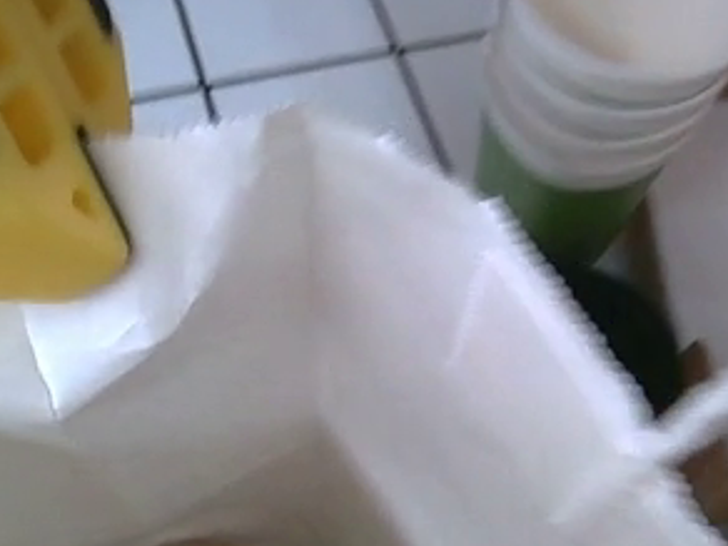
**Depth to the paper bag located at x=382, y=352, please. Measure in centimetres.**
Close to 19.0 centimetres.

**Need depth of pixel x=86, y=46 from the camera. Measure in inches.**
6.3 inches.

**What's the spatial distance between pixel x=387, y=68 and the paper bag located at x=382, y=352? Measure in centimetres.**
Just about 34.3 centimetres.

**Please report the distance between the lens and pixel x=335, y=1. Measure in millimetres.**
Close to 532 millimetres.

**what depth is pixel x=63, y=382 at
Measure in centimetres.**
That's 16.4 centimetres.

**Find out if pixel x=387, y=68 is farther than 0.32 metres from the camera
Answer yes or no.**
Yes

